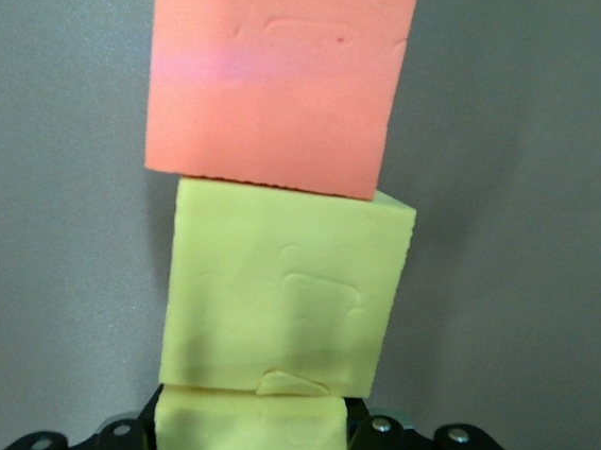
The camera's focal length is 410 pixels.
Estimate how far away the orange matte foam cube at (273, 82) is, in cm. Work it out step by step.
True span ≈ 5.8 cm
Edge pixels: (151, 75), (395, 89)
Apparent span = √((395 − 151)² + (89 − 75)²) = 244 px
Distance = focal length × true span / apparent span = 410 × 5.8 / 244 = 9.7 cm
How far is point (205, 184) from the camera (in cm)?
10.1
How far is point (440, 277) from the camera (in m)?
0.181
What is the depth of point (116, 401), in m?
0.180
